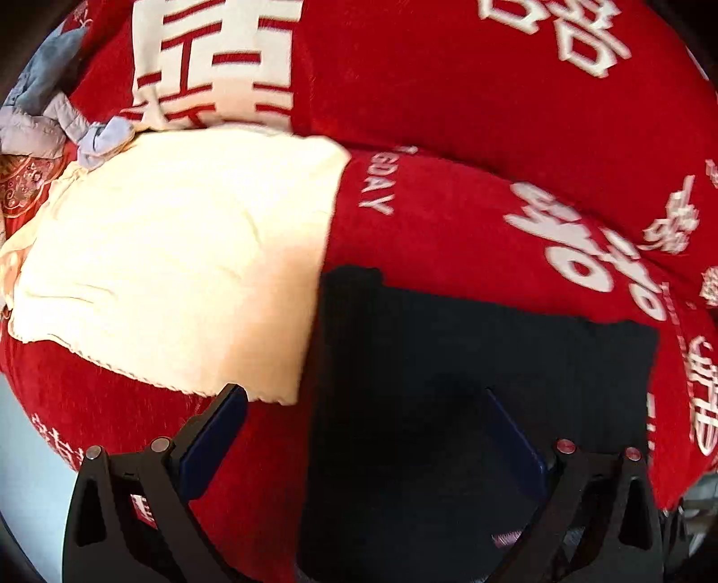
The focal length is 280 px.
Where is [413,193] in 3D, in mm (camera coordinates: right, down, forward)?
(59, -130, 296)

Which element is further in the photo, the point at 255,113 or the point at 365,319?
the point at 255,113

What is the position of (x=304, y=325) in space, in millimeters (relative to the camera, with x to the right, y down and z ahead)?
(-43, 14, 207)

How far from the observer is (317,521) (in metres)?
0.106

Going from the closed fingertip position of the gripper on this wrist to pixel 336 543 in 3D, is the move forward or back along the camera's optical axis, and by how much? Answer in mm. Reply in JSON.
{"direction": "back", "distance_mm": 31}

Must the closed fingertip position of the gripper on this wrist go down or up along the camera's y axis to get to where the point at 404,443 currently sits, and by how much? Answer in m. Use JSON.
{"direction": "down", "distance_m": 0.030}

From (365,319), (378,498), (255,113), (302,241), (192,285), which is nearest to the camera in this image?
(378,498)

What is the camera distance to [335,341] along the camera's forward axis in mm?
140

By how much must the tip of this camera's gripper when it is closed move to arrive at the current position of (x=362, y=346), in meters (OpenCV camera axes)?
(0.001, -0.015, 0.007)

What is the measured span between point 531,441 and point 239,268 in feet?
0.780

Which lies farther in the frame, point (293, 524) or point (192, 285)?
point (192, 285)

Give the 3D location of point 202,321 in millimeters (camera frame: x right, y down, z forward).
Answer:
(-130, 11, 200)

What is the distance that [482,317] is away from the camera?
147mm

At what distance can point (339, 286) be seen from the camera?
15.3cm

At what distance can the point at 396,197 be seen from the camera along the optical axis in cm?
29.0

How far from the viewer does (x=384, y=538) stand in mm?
101

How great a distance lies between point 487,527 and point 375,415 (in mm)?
92

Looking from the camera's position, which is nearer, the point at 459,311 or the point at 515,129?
the point at 459,311

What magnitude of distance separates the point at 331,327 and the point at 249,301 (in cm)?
10.4

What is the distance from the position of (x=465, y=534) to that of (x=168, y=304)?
0.886 ft

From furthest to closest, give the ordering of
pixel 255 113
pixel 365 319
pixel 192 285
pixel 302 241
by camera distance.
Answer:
pixel 255 113 → pixel 302 241 → pixel 192 285 → pixel 365 319

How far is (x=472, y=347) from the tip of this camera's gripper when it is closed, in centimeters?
6.1

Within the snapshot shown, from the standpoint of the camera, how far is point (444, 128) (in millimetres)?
296

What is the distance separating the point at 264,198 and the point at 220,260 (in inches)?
3.49

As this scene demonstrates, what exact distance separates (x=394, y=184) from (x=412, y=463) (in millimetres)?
288

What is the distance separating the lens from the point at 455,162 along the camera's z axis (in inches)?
13.58

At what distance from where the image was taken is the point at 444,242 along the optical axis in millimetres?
259
